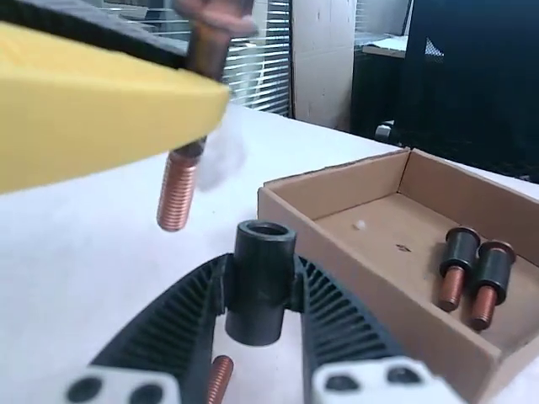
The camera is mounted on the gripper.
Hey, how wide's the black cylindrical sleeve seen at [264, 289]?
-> 1.8 cm.
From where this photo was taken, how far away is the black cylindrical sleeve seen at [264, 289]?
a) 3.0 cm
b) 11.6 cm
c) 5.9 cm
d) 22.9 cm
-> b
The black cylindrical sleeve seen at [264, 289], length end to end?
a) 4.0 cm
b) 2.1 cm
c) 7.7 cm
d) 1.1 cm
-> a
